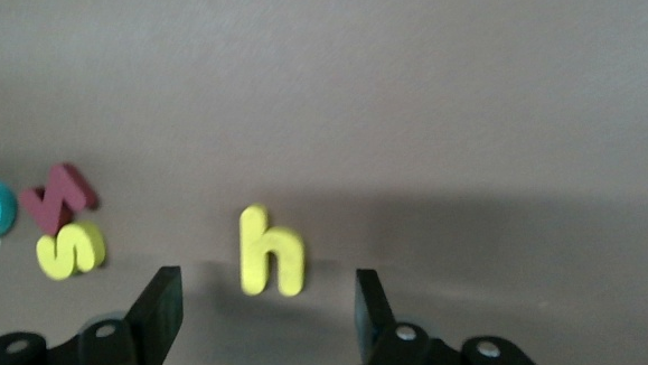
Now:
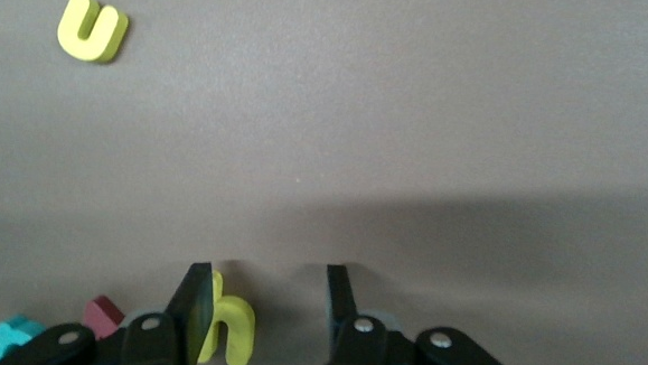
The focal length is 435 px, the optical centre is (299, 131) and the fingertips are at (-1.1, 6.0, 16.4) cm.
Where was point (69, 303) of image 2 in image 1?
[35, 168]
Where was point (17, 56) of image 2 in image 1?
out of view
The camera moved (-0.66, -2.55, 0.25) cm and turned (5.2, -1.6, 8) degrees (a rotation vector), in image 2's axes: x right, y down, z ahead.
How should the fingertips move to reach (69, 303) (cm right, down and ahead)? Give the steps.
Same point in image 1: (35, 168)
Lens distortion: small
With the camera's turn undone = (35, 168) rotated by (-5.2, 1.6, -8) degrees = (58, 243)
Parallax in y = 243 - 303 = -60 px
Pixels from centre = 243 - 131 = 112 px
Depth = (focal length × move down - pixels from centre × move ahead) / parallax = (435 × (-2.55) - 112 × 0.25) / (-60) = (-1109.25 - 28) / (-60) = -1137.25 / (-60) = 19.0 cm
Right of the camera ≈ -10.2 cm
Down from the camera ≈ 7.6 cm
Offset = (right, down, depth) - fingertips = (-10.2, 7.6, 19.0) - (-1.1, 6.0, 16.4) = (-9.1, 1.6, 2.6) cm
Between the fingers? no
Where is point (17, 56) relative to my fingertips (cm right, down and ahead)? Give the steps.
Same point in image 1: out of view, so can't triangulate
Estimated depth ≈ 18.8 cm
Right of the camera ≈ -12.4 cm
Down from the camera ≈ -3.3 cm
Offset = (right, down, depth) - fingertips = (-12.4, -3.3, 18.8) - (-1.1, 6.0, 16.4) = (-11.3, -9.3, 2.4) cm
Between the fingers? no
